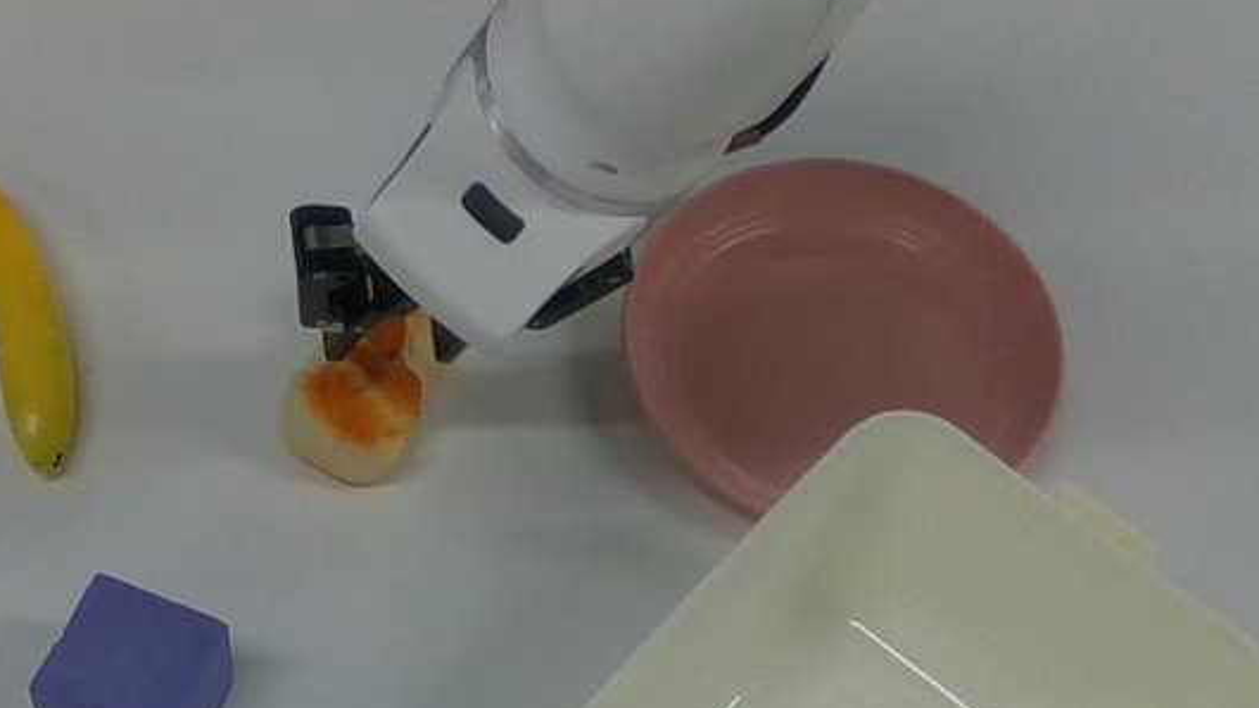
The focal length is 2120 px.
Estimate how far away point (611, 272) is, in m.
0.823
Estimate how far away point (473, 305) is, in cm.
68.0
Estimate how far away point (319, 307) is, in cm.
82.5
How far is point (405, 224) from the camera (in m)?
0.677
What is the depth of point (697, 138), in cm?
63.4
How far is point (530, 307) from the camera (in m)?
0.683
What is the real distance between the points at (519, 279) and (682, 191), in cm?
6.0
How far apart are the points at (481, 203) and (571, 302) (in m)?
0.174
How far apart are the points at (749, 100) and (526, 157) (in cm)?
8.3
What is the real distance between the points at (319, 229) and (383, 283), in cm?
4.8
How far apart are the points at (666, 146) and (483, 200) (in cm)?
6.7
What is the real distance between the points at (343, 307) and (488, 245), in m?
0.170
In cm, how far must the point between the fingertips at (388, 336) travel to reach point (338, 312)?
5.6
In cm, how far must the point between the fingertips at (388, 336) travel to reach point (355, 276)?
5.8
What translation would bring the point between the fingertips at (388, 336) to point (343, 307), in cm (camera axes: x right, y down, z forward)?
-1.8, -0.3, -5.6
